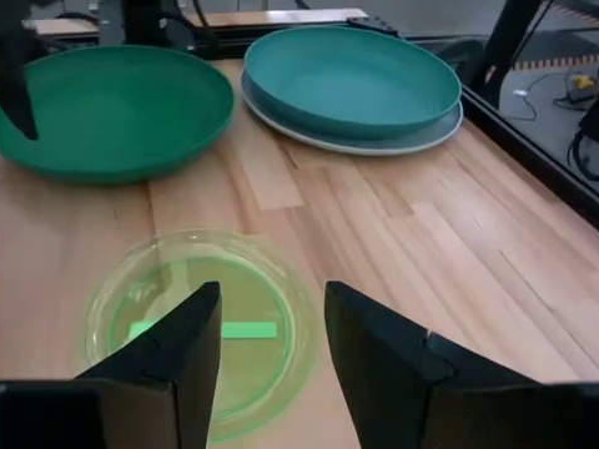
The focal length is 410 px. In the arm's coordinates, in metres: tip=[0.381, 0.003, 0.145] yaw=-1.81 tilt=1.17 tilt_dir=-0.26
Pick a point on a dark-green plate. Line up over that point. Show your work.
Dark-green plate: pixel (134, 101)
Where the gripper would land: below the image
Offset right in the image ≈ -0.126 m
Offset up in the image ≈ 0.364 m
Image right, in the arm's axes = (cos(yaw), sin(yaw)) = (cos(-1.81), sin(-1.81)) = (-0.237, -0.972)
Image up, in the arm's axes = (-sin(yaw), cos(yaw)) = (0.972, -0.237)
Move = offset right · image right + offset up · image up = -0.126 · (-0.237, -0.972) + 0.364 · (0.972, -0.237) = (0.384, 0.036) m
Target = tip + move = (0.381, 0.003) + (0.384, 0.036) = (0.765, 0.039) m
Length of the move = √(0.384² + 0.036²) = 0.386 m
Lined up before moving (within 0.02 m)? 0.386 ≥ 0.02, so no
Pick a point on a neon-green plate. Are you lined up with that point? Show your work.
Neon-green plate: pixel (270, 329)
Where the gripper would land: below the image
Offset right in the image ≈ 0.015 m
Offset up in the image ≈ 0.084 m
Image right, in the arm's axes = (cos(yaw), sin(yaw)) = (cos(-1.81), sin(-1.81)) = (-0.237, -0.972)
Image up, in the arm's axes = (-sin(yaw), cos(yaw)) = (0.972, -0.237)
Move = offset right · image right + offset up · image up = 0.015 · (-0.237, -0.972) + 0.084 · (0.972, -0.237) = (0.078, -0.034) m
Target = tip + move = (0.381, 0.003) + (0.078, -0.034) = (0.459, -0.031) m
Length of the move = √(0.078² + (-0.034)²) = 0.085 m
Lined up (within 0.02 m)? 0.085 ≥ 0.02, so no
